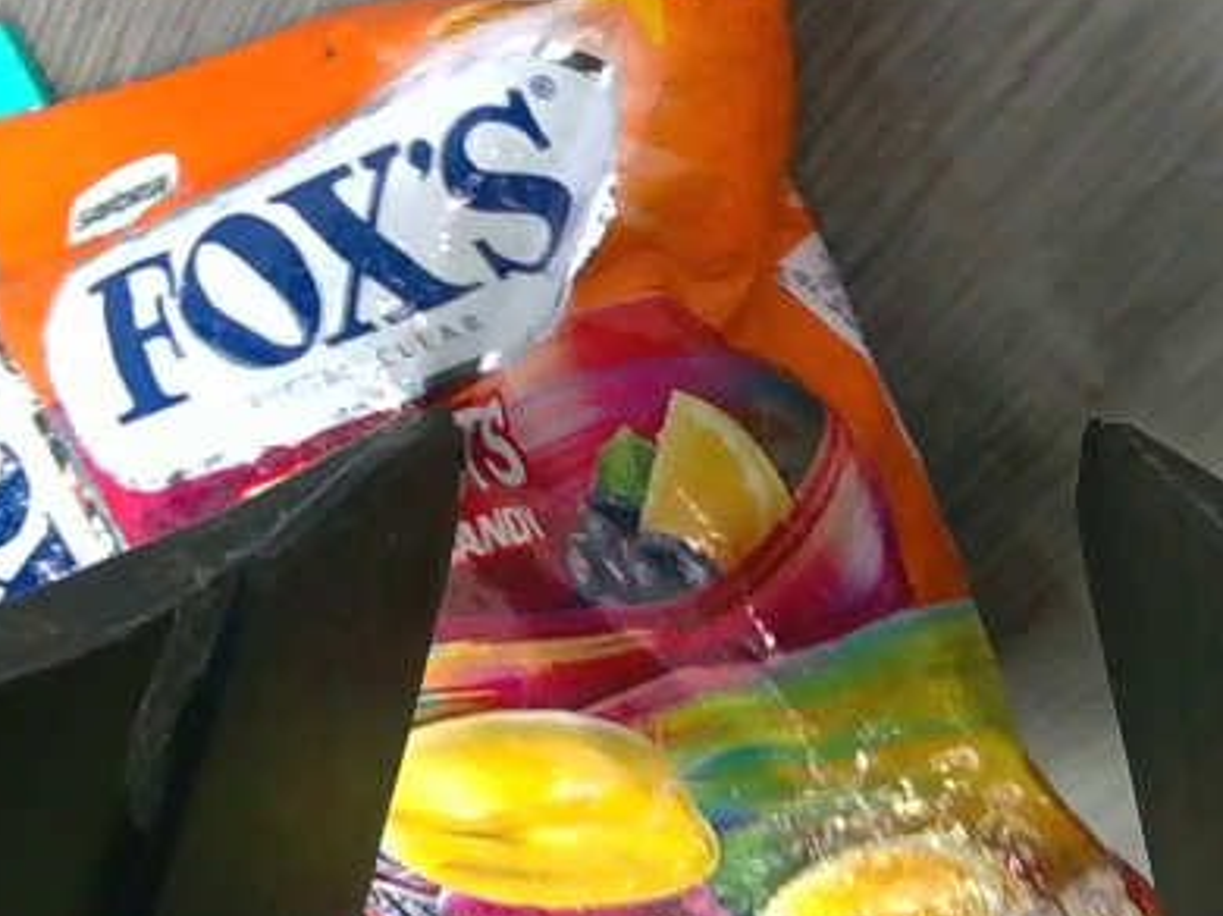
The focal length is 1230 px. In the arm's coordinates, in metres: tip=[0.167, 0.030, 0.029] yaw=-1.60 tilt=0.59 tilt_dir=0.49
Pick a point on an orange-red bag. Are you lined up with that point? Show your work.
Orange-red bag: at (619, 497)
Going straight down, the gripper lands at: (759, 453)
Gap right in the picture ≈ -0.009 m
Gap up in the picture ≈ 0.003 m
Picture right, in the arm's axes = (cos(yaw), sin(yaw)) = (cos(-1.60), sin(-1.60)) = (-0.029, -1.000)
Picture up, in the arm's axes = (-sin(yaw), cos(yaw)) = (1.000, -0.029)
Move = gap right × picture right + gap up × picture up = -0.009 × (-0.029, -1.000) + 0.003 × (1.000, -0.029) = (0.003, 0.009) m
Goal = tip + move = (0.167, 0.030) + (0.003, 0.009) = (0.170, 0.039) m
Distance to move = √(0.003² + 0.009²) = 0.009 m
Lined up (within 0.02 m)? 0.009 < 0.02, so yes
